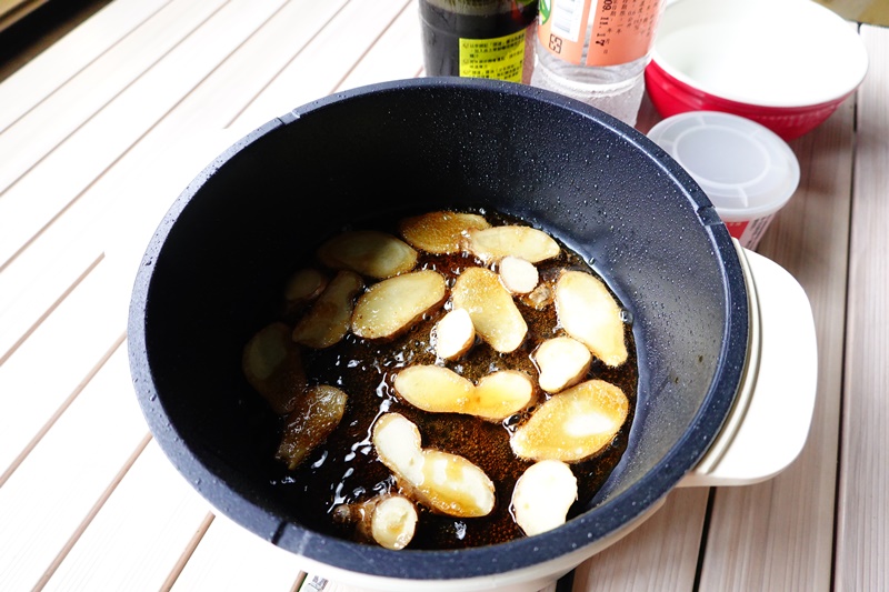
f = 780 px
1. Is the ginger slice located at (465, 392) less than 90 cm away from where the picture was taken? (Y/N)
Y
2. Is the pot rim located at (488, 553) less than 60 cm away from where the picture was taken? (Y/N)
Y
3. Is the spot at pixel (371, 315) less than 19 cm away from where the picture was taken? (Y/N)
N
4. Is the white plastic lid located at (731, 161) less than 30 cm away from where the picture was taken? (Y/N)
N
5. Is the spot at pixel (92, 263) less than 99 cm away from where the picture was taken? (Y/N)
Y
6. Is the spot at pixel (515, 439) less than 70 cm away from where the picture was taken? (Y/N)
Y
